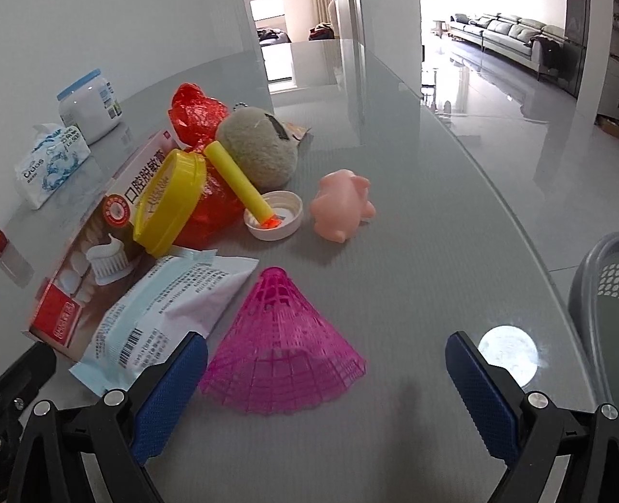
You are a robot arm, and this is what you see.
Would you say point 487,37 is behind point 360,141, depth-wise, from the camera's view? Yep
Would you say point 310,308 is behind point 333,394, depth-wise, from the camera's view? Yep
Would you say point 327,280 is behind point 556,210, depth-wise, from the camera's view? Nope
How far is point 331,315 from me, looking through this camera (cm)? A rough figure will do. Number only. 15
what's the real distance point 333,394 to point 487,37
I need it in cm. A rough figure will do. Number only. 572
How distant is point 310,308 from point 360,141 (cm)? A rough figure will do. Number only. 19
